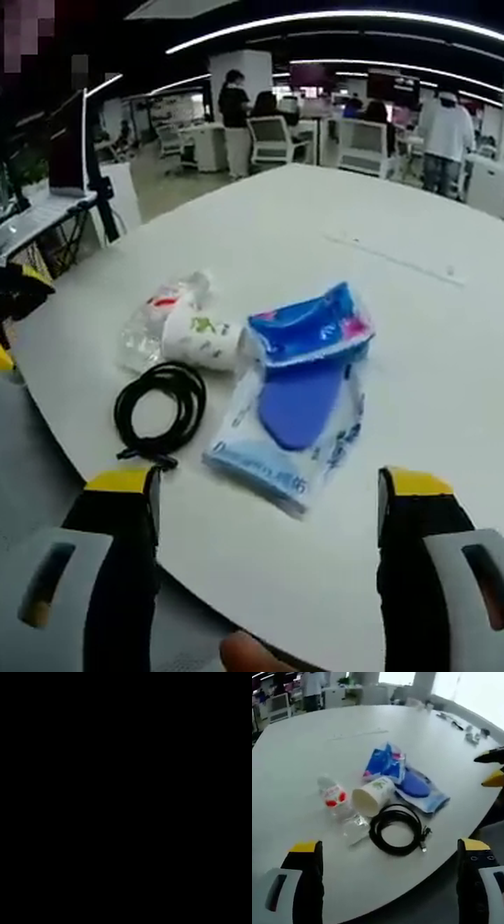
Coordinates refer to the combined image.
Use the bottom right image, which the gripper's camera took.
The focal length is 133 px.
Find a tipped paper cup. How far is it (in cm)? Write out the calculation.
Pixel: (373, 796)
Opposite edges: (367, 783), (380, 810)
Apparent size = sqrt((380 - 367)^2 + (810 - 783)^2) = 30 px
True size ≈ 6.1 cm
Depth = focal length * true size / apparent size = 133 * 6.1 / 30 = 27.0 cm
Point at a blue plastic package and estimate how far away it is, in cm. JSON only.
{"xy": [420, 788], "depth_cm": 36.3}
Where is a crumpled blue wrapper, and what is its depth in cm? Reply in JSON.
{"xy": [384, 762], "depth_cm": 37.2}
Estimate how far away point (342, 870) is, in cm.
20.0
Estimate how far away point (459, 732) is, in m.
0.900
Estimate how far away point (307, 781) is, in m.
0.333
